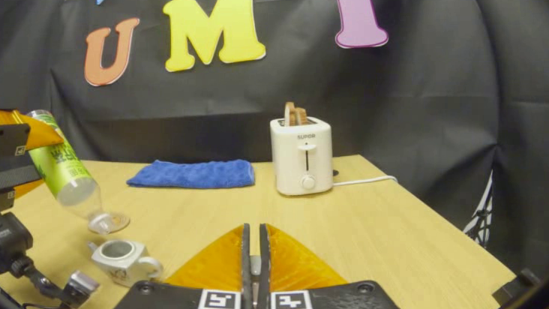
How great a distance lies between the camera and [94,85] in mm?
767

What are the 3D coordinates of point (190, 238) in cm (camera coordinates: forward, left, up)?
(36.3, 13.7, -16.5)

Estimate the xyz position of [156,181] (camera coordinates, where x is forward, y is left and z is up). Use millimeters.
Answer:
(587, 315, -91)

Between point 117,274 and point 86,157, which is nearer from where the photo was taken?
point 117,274

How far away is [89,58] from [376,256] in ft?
4.06

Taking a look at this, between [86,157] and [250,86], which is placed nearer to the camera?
[250,86]

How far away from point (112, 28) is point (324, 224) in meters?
1.12

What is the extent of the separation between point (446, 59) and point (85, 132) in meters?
1.42

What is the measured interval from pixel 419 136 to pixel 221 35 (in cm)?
72.4

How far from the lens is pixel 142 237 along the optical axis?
1.147 ft

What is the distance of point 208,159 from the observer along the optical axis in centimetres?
78.1

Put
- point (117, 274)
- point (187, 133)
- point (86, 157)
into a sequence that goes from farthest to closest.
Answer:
point (86, 157)
point (187, 133)
point (117, 274)

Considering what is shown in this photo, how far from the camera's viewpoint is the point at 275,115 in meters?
0.70

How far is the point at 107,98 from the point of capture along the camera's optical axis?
765mm

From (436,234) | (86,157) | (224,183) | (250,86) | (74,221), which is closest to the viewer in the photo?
(436,234)

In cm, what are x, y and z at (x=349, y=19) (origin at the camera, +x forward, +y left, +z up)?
(54.8, -22.1, 41.8)

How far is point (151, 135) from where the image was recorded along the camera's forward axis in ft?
2.52

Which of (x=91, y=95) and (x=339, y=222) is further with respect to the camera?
(x=91, y=95)

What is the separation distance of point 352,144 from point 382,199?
1.021 ft

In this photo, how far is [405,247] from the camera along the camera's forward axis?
0.28 m

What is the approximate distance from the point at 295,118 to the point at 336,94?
0.609 feet

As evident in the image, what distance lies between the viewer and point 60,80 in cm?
74.2

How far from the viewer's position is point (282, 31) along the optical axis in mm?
626
